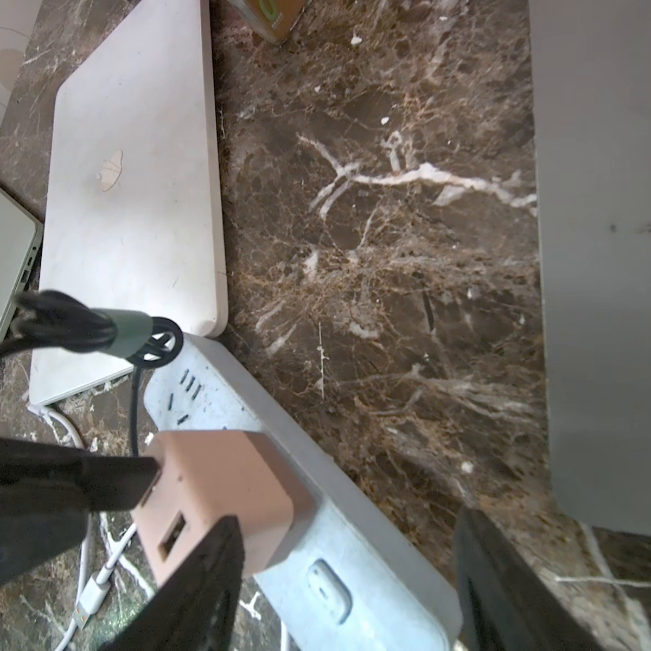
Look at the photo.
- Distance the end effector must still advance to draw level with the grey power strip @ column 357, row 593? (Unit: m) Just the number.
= 0.006
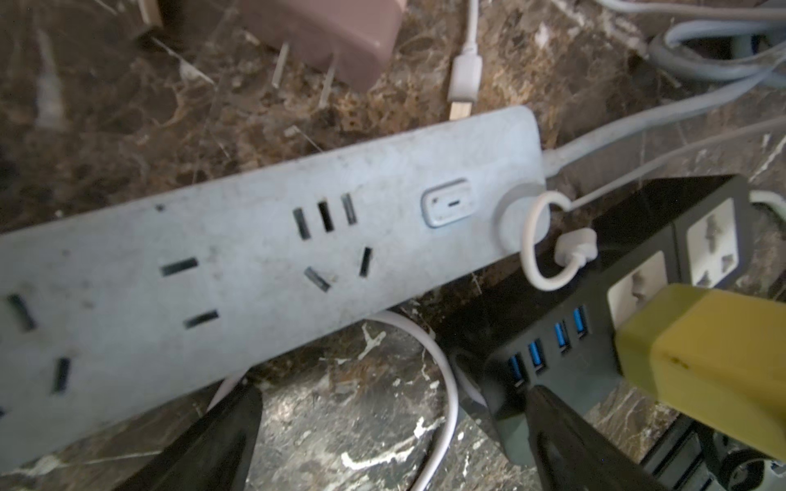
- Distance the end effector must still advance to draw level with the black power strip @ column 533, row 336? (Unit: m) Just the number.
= 0.010
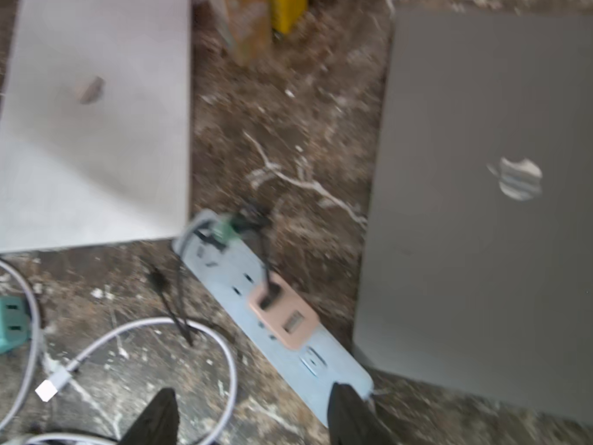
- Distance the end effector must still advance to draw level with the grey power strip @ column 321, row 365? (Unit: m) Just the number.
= 0.079
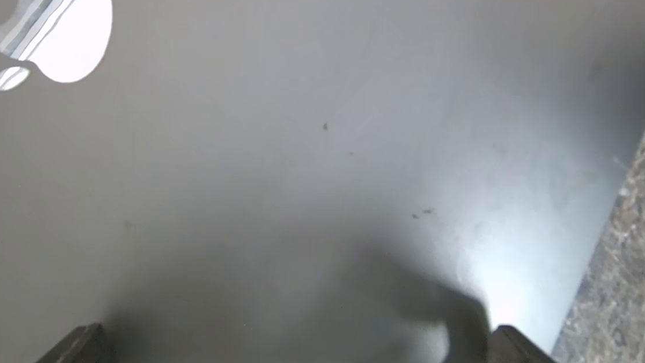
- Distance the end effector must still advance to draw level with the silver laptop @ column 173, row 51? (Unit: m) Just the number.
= 0.043
